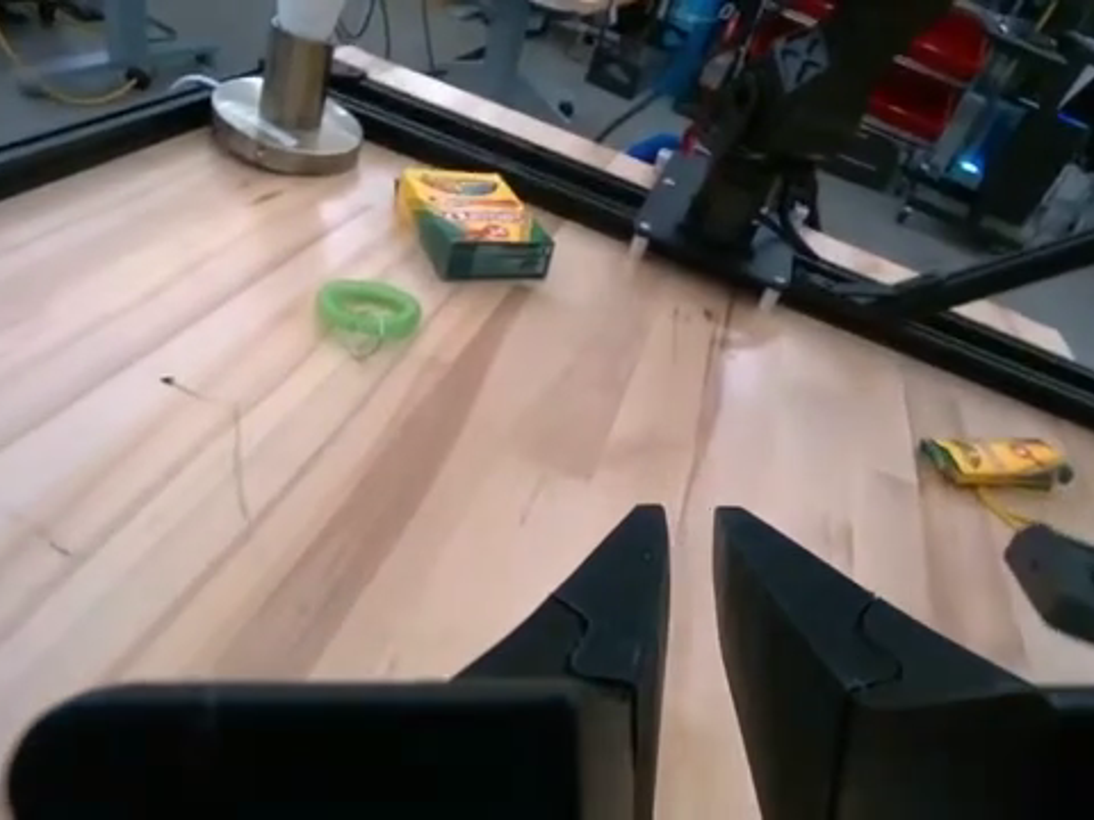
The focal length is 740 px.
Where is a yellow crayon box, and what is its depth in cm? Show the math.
Position in the image: (486, 240)
Endpoints: (411, 224), (539, 224)
Apparent size = 539 - 411 = 128 px
True size: about 8.1 cm
Depth = focal length * true size / apparent size = 740 * 8.1 / 128 = 46.8 cm
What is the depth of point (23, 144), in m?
0.40
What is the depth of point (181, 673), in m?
0.23
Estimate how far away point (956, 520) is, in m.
0.43
